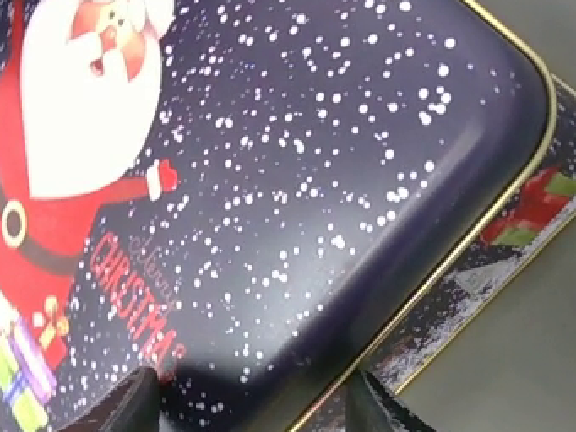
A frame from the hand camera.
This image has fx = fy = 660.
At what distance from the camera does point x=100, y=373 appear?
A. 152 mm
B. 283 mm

A

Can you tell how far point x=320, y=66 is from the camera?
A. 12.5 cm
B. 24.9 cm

A

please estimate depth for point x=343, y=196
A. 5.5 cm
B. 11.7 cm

B

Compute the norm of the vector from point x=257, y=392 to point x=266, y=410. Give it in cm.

0.4 cm

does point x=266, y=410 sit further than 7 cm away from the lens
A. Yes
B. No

A

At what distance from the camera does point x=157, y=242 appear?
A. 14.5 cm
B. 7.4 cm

A

